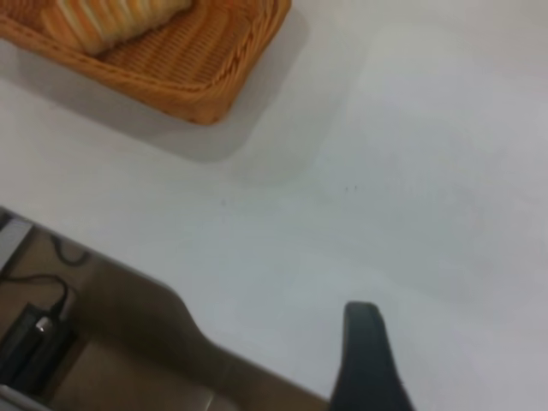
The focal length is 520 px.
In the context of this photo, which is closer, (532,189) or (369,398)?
(369,398)

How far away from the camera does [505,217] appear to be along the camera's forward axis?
446 mm

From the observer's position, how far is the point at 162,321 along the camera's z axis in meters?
1.19

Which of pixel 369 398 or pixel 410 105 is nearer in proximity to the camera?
pixel 369 398

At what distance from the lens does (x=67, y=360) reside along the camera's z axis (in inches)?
45.68

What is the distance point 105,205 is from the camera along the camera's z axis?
0.45m

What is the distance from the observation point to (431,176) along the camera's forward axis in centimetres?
46.0

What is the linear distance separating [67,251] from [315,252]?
0.98 meters

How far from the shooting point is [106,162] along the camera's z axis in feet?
1.51

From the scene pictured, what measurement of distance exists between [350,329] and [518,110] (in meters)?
0.45

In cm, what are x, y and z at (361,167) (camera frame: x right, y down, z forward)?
(8.2, -3.8, 46.4)

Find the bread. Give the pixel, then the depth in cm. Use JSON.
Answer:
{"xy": [112, 22], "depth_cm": 46.9}

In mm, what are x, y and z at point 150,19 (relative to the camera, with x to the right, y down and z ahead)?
(-110, -177, 486)

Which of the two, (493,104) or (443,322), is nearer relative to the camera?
(443,322)

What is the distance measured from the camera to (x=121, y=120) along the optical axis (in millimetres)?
478

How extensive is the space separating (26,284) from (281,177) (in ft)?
3.21

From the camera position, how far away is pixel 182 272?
423mm

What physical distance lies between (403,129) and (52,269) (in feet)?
3.32

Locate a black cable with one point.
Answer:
[64,295]
